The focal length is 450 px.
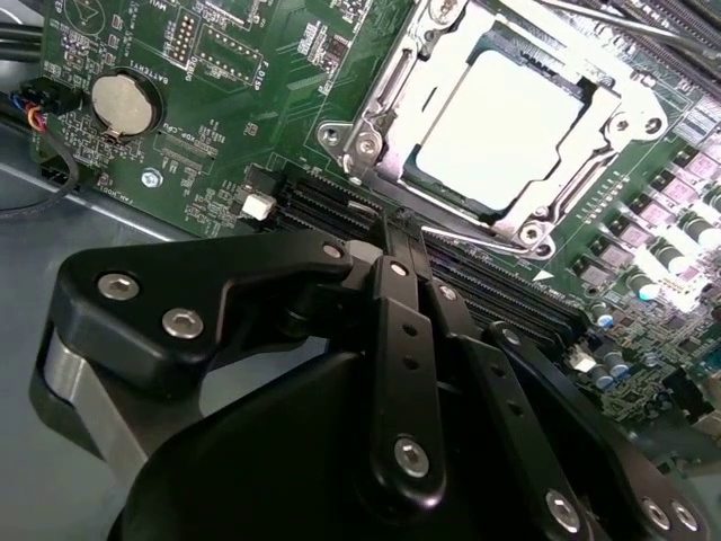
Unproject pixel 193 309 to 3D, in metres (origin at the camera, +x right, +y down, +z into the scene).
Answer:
(-0.029, 0.007, 0.077)

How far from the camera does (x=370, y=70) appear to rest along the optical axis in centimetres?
14.4

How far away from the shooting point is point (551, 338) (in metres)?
0.195

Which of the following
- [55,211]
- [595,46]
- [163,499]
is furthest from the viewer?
[55,211]

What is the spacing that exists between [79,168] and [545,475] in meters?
0.178

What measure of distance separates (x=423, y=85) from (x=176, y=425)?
4.66 inches

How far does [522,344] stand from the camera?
0.387 ft

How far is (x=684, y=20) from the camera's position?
131 millimetres

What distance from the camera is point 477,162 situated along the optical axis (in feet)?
0.495

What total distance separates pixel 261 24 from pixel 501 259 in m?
0.122

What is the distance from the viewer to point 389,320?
9.4 cm

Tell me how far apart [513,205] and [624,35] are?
0.060m

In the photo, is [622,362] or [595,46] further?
[622,362]

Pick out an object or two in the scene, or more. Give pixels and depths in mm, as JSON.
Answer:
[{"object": "cpu cover", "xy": [390, 86], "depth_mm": 140}]

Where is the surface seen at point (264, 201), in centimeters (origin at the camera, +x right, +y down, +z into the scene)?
(-3.3, -2.3, 15.2)

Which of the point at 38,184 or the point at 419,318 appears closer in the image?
the point at 419,318

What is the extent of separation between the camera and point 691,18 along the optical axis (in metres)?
0.131

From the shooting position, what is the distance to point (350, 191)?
16.6cm
